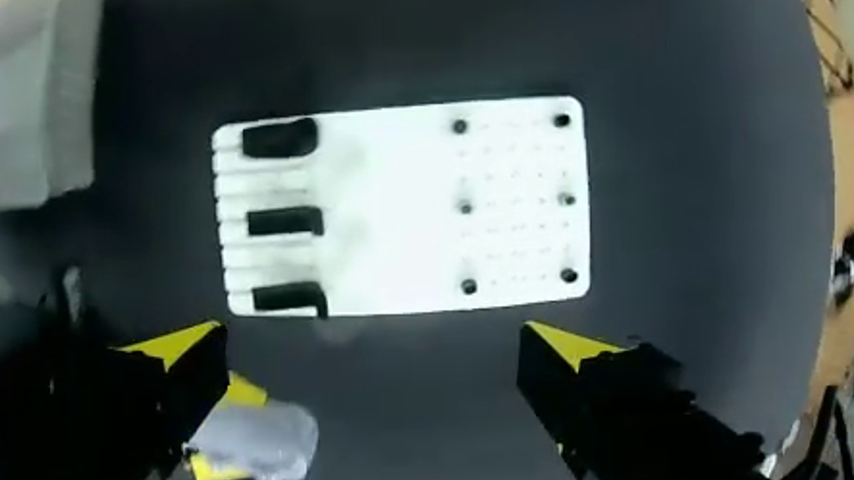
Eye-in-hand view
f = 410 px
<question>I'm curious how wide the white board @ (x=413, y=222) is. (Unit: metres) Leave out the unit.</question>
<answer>0.158</answer>
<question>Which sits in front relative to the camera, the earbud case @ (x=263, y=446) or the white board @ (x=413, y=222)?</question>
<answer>earbud case</answer>
